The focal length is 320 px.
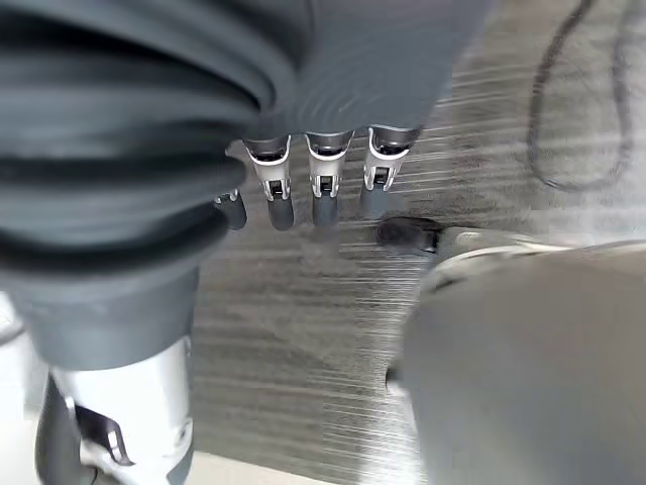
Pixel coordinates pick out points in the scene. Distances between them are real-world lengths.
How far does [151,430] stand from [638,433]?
14.1 cm

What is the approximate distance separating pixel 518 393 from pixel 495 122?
0.50 metres

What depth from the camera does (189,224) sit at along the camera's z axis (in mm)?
64

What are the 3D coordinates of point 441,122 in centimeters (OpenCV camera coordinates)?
(22.1, -22.5, 52.7)

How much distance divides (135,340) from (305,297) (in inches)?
24.55

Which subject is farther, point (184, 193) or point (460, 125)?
point (460, 125)

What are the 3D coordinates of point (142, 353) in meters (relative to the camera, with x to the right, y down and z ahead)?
(-0.032, 0.018, 0.063)

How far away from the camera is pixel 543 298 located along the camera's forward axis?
0.12m

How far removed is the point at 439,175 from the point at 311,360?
1.502ft

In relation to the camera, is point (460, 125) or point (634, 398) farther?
point (460, 125)

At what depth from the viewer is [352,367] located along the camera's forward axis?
2.244 feet

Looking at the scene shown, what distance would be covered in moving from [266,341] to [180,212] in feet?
2.31

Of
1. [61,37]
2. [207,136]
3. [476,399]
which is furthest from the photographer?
[476,399]

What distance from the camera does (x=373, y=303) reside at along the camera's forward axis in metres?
0.64

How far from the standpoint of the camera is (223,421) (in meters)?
0.83

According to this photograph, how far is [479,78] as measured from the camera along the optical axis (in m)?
0.49

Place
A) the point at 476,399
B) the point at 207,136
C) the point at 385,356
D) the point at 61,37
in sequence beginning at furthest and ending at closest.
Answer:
the point at 385,356, the point at 476,399, the point at 207,136, the point at 61,37

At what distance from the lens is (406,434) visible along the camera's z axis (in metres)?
0.69

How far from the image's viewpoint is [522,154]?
1.670 ft

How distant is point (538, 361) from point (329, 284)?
547mm

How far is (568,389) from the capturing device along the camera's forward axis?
11.9 centimetres

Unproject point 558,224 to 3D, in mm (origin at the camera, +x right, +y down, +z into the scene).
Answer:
(413, -56, 525)
